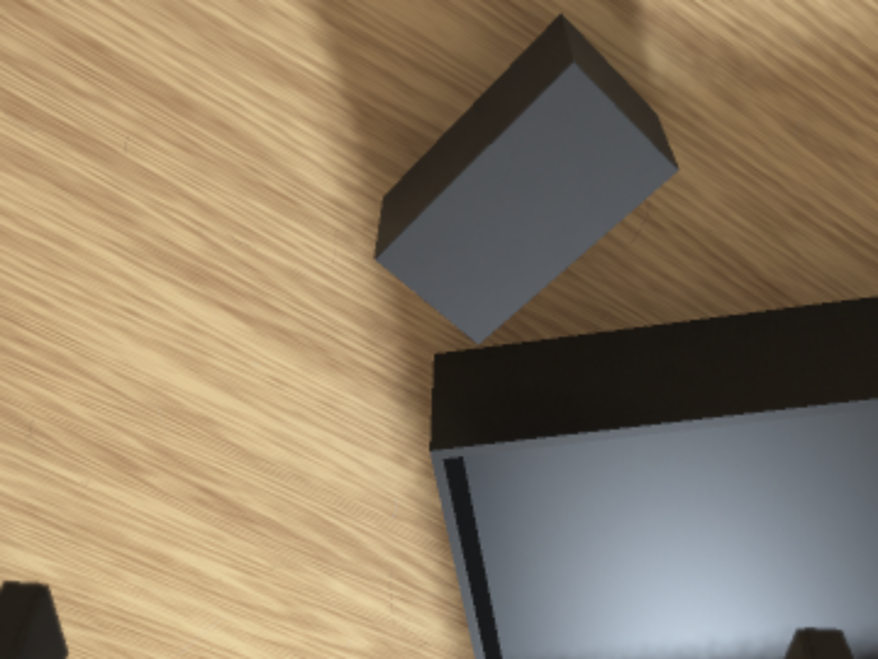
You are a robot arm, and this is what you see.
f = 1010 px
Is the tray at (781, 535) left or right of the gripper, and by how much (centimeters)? right by 12.0 centimeters
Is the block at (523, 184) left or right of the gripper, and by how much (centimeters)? right by 1.9 centimeters
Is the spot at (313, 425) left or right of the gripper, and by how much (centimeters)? left by 4.4 centimeters
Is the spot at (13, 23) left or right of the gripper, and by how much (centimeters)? left by 11.2 centimeters
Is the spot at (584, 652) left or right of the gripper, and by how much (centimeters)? right by 5.6 centimeters
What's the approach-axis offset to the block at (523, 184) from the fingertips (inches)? 5.1 inches
